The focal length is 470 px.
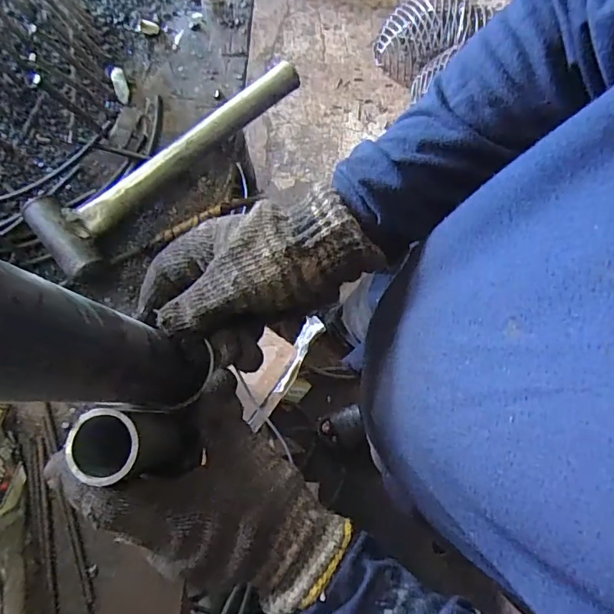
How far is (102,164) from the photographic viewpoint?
0.400 meters

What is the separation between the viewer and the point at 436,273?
282mm

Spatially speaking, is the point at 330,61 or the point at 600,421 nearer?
the point at 600,421

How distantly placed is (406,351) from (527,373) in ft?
0.279

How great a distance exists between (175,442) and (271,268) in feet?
0.510

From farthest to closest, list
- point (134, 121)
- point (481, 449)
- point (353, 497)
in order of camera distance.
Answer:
point (353, 497)
point (134, 121)
point (481, 449)

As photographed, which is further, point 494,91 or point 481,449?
point 494,91

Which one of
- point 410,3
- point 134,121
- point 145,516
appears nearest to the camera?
point 145,516

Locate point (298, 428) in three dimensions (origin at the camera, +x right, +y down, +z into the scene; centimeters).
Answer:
(-2.3, 31.0, 120.7)

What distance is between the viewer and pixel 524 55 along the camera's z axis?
0.270m

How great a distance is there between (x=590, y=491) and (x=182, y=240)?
26.6 cm

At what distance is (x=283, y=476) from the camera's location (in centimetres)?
29.6

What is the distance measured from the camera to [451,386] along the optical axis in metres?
0.251

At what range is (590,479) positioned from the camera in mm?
178

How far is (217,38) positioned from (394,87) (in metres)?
1.145

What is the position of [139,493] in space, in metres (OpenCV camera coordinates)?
(-0.097, 0.108, 0.273)

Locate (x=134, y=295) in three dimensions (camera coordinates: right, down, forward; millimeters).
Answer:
(-140, -9, 382)

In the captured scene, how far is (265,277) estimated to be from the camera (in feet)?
0.949

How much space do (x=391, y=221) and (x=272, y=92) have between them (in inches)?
6.73

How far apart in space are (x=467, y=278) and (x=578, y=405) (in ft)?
0.296

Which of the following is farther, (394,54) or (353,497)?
(394,54)

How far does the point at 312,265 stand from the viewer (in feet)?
0.974

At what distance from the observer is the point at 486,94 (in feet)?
0.918
